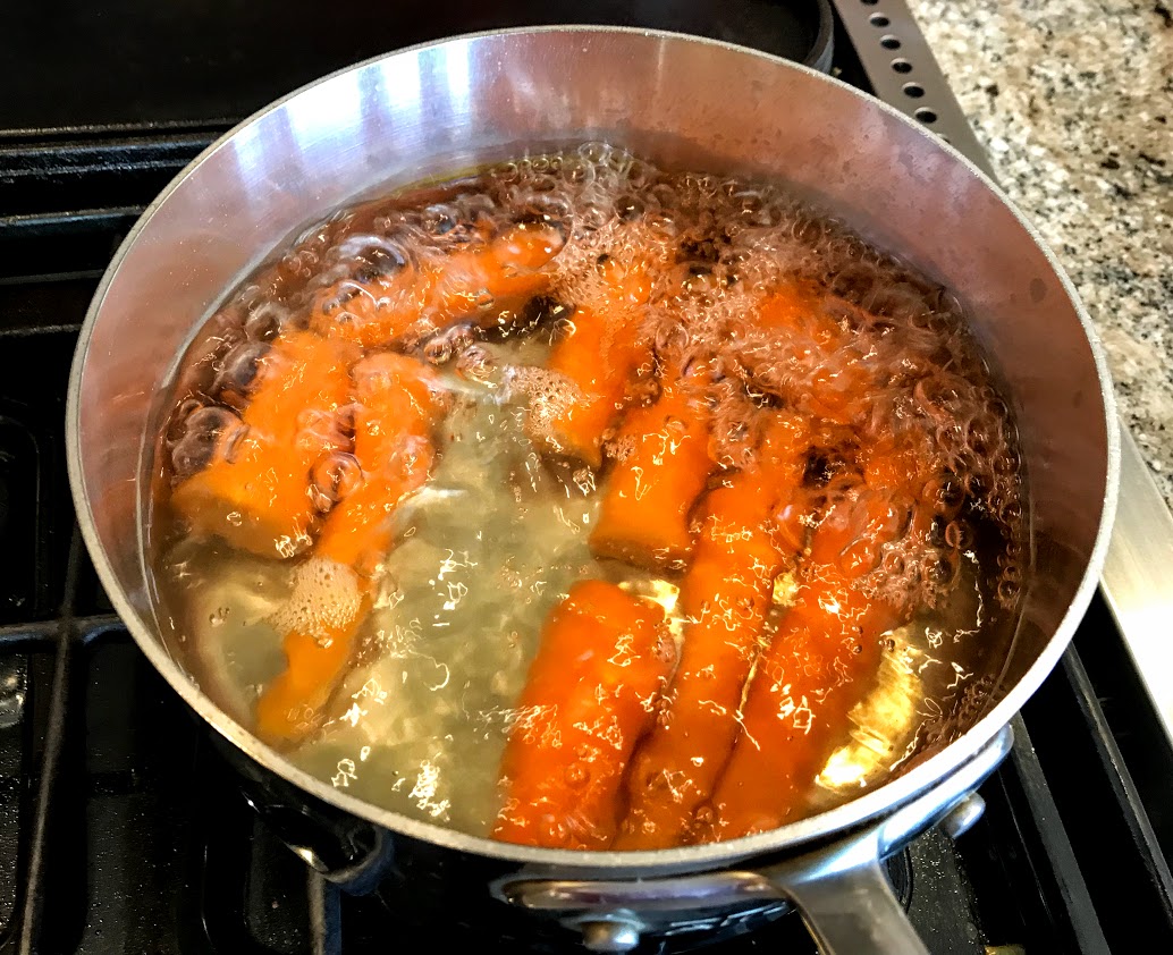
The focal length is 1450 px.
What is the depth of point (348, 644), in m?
0.32
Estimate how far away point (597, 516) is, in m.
0.35
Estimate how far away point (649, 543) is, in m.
0.34
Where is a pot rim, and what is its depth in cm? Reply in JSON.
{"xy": [545, 855], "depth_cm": 24.7}
